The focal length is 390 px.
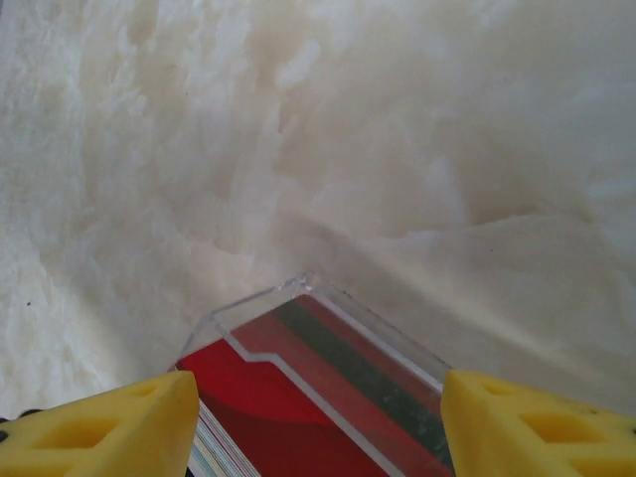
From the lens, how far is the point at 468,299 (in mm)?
123

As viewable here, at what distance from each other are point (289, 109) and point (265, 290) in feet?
0.27

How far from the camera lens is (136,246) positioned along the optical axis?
0.783ft

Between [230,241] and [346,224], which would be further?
[230,241]

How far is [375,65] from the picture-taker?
0.495 feet

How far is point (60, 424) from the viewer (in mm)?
68

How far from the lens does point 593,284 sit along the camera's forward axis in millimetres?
104

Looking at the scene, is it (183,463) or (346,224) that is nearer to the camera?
(183,463)

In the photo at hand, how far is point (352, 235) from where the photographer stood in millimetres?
150

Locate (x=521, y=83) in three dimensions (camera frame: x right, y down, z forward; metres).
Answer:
(0.063, -0.049, 0.119)

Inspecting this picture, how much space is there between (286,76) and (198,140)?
0.07 m

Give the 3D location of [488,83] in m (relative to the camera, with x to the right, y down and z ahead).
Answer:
(0.055, -0.051, 0.125)

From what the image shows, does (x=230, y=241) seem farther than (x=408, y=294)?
Yes

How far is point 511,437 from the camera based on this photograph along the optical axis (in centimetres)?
6.2

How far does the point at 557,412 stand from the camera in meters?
0.07

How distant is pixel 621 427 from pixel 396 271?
8.0 centimetres

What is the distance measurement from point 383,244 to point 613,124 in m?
0.07
